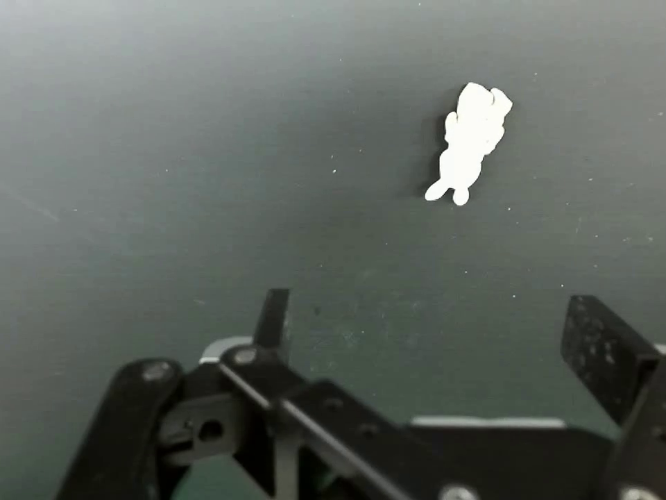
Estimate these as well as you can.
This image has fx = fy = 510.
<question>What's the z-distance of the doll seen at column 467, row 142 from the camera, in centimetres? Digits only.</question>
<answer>40.5</answer>
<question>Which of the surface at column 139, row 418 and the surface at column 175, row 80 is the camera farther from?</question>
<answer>surface at column 175, row 80</answer>
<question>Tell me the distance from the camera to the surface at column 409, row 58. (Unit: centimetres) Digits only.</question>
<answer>39.2</answer>
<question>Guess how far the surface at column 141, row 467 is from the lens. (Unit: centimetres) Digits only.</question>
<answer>8.3</answer>
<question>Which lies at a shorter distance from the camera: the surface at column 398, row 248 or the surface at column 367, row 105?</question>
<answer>surface at column 367, row 105</answer>
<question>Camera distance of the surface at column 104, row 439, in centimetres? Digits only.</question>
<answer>8.9</answer>
